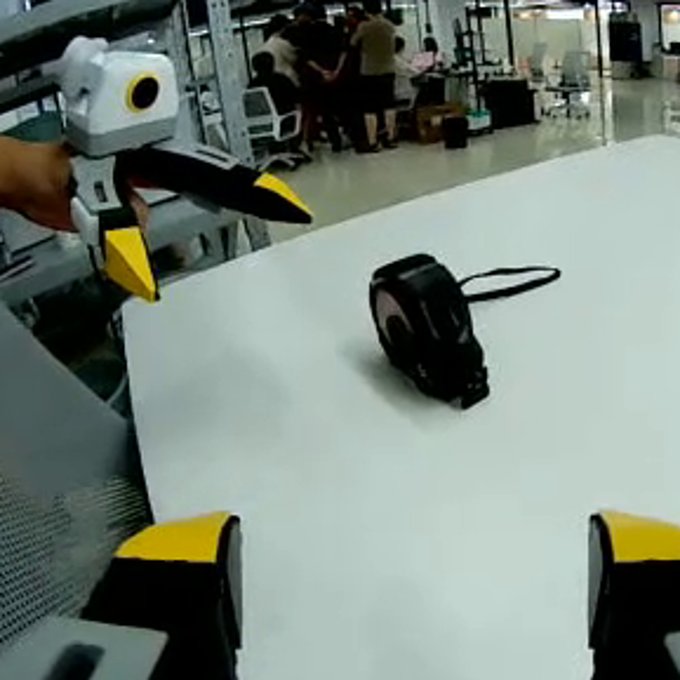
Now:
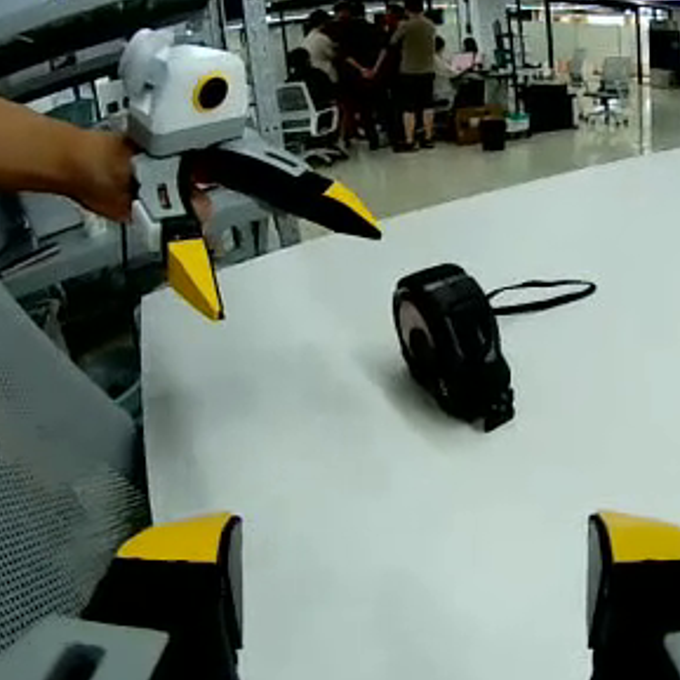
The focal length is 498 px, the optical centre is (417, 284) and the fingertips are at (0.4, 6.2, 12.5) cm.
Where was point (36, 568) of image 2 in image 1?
[38, 572]
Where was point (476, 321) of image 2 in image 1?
[449, 305]
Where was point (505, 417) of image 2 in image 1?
[481, 394]
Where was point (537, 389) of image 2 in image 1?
[510, 372]
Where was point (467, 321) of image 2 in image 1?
[440, 305]
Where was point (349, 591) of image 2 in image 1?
[341, 590]
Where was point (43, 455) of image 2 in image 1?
[40, 460]
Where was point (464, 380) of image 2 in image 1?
[440, 362]
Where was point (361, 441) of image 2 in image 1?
[345, 433]
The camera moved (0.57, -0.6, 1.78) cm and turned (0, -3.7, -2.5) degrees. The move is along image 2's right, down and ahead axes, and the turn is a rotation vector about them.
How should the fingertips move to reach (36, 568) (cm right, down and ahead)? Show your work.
Same point in image 1: (38, 572)
Lens distortion: too large to triangulate
Depth ≈ 16.5 cm
Right of the camera ≈ -19.3 cm
Down from the camera ≈ 14.4 cm
Offset = (right, down, depth) - fingertips = (-19.3, 14.4, 16.5) - (0.4, 6.2, 12.5) = (-19.7, 8.2, 4.0) cm
Would the fingertips close on that exact spot? no
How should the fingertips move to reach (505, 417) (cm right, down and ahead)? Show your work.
Same point in image 1: (481, 394)
Lens distortion: too large to triangulate
Depth ≈ 30.5 cm
Right of the camera ≈ 5.6 cm
Down from the camera ≈ 8.5 cm
Offset = (right, down, depth) - fingertips = (5.6, 8.5, 30.5) - (0.4, 6.2, 12.5) = (5.2, 2.3, 18.0) cm
Would the fingertips close on that exact spot? no
